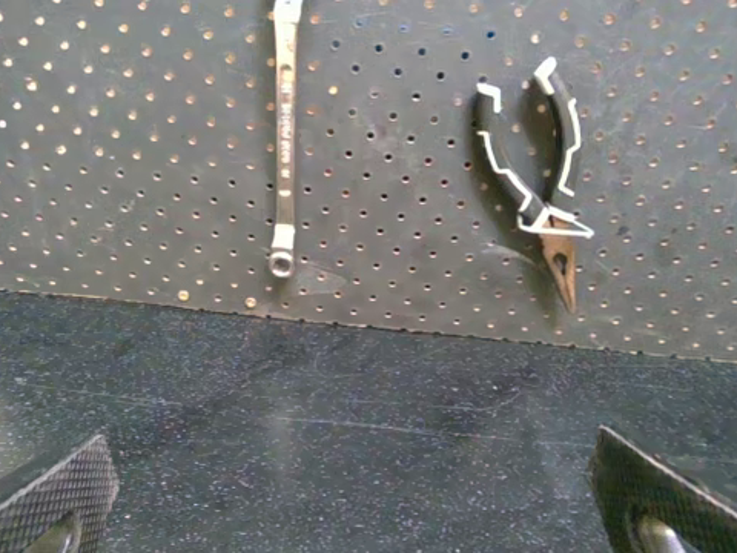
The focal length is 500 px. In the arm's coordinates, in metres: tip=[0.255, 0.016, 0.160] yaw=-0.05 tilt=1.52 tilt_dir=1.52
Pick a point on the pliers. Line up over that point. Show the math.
Pliers: at (559, 264)
Going straight down, the gripper lands: below the image
Offset right in the image ≈ 0.138 m
Offset up in the image ≈ 0.237 m
Image right, in the arm's axes = (cos(yaw), sin(yaw)) = (cos(-0.05), sin(-0.05)) = (0.999, -0.050)
Image up, in the arm's axes = (-sin(yaw), cos(yaw)) = (0.050, 0.999)
Move = offset right × image right + offset up × image up = 0.138 × (0.999, -0.050) + 0.237 × (0.050, 0.999) = (0.150, 0.230) m
New position = tip + move = (0.255, 0.016) + (0.150, 0.230) = (0.405, 0.246) m
Length of the move = √(0.150² + 0.230²) = 0.275 m
Lined up already (within 0.02 m)? 0.275 ≥ 0.02, so no
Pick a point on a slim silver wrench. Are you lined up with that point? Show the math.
Slim silver wrench: at (283, 139)
Going straight down, the gripper lands: below the image
Offset right in the image ≈ -0.053 m
Offset up in the image ≈ 0.251 m
Image right, in the arm's axes = (cos(yaw), sin(yaw)) = (cos(-0.05), sin(-0.05)) = (0.999, -0.050)
Image up, in the arm's axes = (-sin(yaw), cos(yaw)) = (0.050, 0.999)
Move = offset right × image right + offset up × image up = -0.053 × (0.999, -0.050) + 0.251 × (0.050, 0.999) = (-0.040, 0.253) m
New position = tip + move = (0.255, 0.016) + (-0.040, 0.253) = (0.215, 0.269) m
Length of the move = √((-0.040)² + 0.253²) = 0.256 m
Lined up (within 0.02 m)? 0.256 ≥ 0.02, so no
